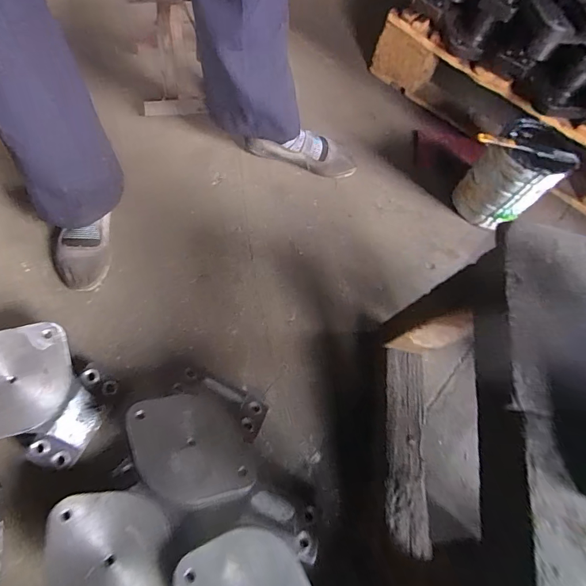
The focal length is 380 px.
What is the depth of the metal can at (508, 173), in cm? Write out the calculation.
Edges: (454, 209), (553, 129)
Real size ~ 23.7 cm
Size in the image = sqrt((553 - 454)**2 + (209 - 129)**2) = 127 px
Distance = focal length * real size / size in the image = 380 * 23.7 / 127 = 70.9 cm
